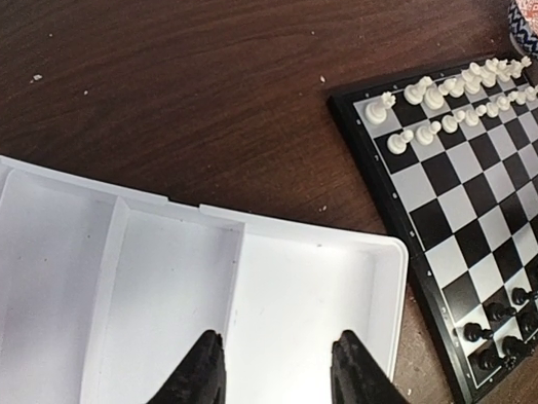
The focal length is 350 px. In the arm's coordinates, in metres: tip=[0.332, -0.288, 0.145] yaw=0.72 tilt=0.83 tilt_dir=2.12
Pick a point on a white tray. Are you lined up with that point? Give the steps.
White tray: at (388, 254)
Going straight down, the gripper lands at: (242, 321)
Error right in the picture ≈ 0.096 m
Error up in the picture ≈ 0.042 m
Picture right, in the arm's axes = (cos(yaw), sin(yaw)) = (cos(0.72), sin(0.72)) = (0.752, 0.659)
Picture up, in the arm's axes = (-sin(yaw), cos(yaw)) = (-0.659, 0.752)
Move = error right * picture right + error up * picture up = 0.096 * (0.752, 0.659) + 0.042 * (-0.659, 0.752) = (0.045, 0.095) m
New position = tip + move = (0.332, -0.288) + (0.045, 0.095) = (0.377, -0.193) m
Length of the move = sqrt(0.045^2 + 0.095^2) = 0.105 m
Lined up (within 0.02 m)? 0.105 >= 0.02, so no
